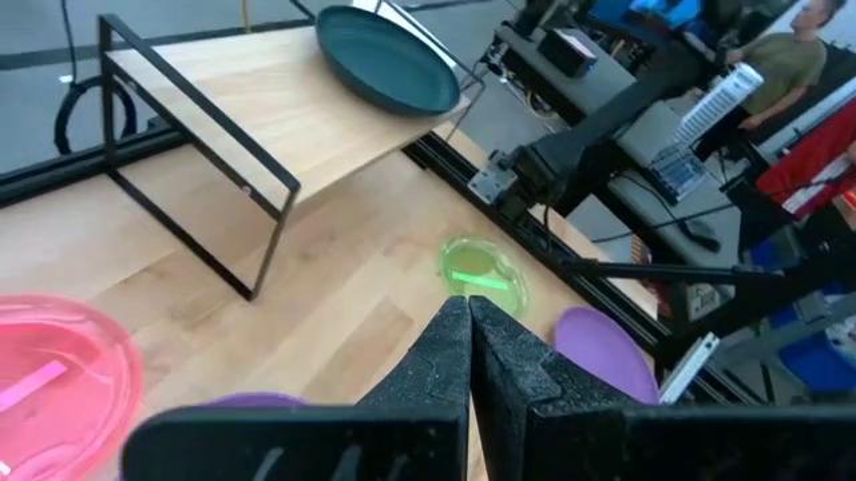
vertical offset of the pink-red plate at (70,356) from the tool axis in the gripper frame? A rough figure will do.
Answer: 14 cm down
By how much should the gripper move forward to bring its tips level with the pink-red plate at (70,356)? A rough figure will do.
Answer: Approx. 19 cm
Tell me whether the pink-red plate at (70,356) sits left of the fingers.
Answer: Yes
